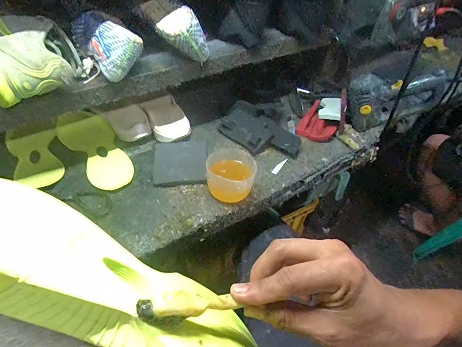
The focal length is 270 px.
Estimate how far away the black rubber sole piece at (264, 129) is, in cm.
65.2
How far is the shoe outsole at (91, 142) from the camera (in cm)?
65.4
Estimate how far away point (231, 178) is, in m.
0.510
